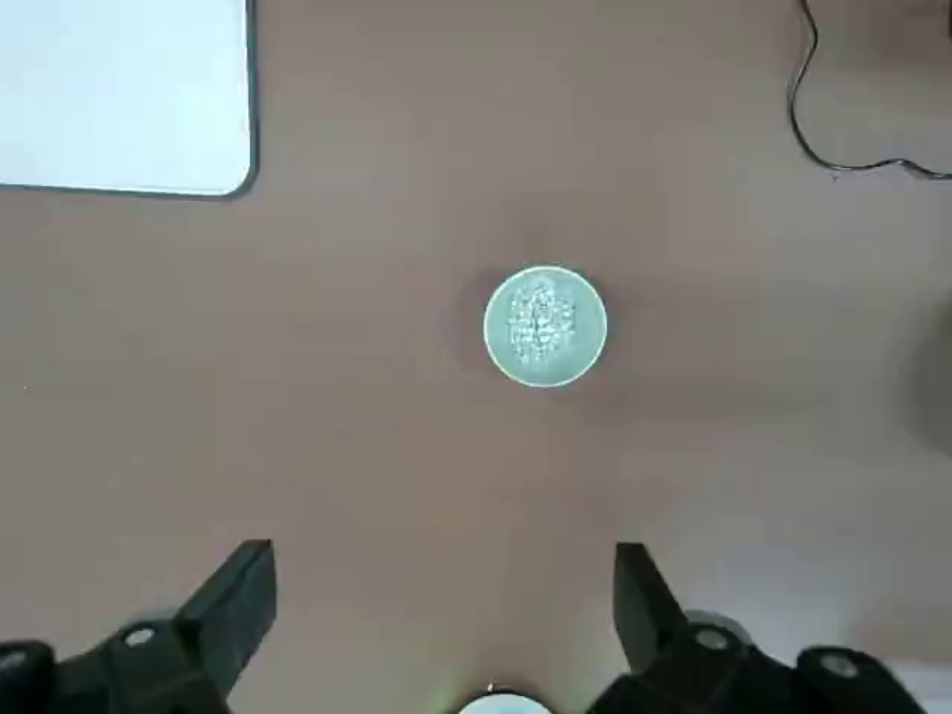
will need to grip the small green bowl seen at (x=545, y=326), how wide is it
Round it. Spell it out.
thirteen centimetres
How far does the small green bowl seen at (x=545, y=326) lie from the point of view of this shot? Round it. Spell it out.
sixty-one centimetres
